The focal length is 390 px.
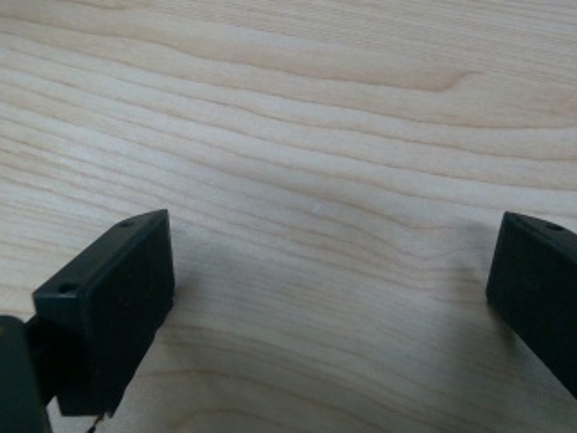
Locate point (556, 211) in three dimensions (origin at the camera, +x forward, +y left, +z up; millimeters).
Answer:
(113, -78, 1)

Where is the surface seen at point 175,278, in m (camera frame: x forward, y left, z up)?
(0.106, 0.030, -0.017)

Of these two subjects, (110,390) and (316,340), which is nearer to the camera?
(110,390)

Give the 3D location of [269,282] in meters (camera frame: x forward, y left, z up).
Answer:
(0.105, 0.005, -0.018)

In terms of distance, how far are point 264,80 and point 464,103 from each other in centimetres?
6.9

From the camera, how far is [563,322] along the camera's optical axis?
0.231 ft

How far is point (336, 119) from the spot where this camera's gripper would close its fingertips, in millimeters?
42

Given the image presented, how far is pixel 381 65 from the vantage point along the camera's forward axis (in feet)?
0.456

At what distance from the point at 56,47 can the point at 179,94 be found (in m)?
0.055

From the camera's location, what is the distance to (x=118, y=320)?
68mm

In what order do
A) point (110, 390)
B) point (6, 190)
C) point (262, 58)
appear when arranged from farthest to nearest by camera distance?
point (262, 58), point (6, 190), point (110, 390)

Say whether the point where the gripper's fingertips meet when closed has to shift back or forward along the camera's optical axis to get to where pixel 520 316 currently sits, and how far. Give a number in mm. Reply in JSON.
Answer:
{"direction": "back", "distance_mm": 31}

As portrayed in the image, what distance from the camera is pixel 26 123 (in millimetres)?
130

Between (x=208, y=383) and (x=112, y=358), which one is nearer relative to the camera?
(x=112, y=358)

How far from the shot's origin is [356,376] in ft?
0.310

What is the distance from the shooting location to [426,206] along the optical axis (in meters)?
0.114

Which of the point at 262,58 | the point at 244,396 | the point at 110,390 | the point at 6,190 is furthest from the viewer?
the point at 262,58

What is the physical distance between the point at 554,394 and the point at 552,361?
28mm

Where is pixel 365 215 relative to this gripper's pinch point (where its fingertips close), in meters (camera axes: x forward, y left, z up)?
(0.001, -0.012, 0.007)

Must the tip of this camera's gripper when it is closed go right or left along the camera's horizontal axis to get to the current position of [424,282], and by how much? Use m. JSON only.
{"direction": "right", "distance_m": 0.027}

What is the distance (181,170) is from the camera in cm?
12.1

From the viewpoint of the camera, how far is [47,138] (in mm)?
127

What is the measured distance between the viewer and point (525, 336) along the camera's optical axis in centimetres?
8.3

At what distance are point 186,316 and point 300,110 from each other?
7.4 cm

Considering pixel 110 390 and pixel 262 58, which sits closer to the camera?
pixel 110 390

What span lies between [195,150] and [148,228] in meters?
0.049
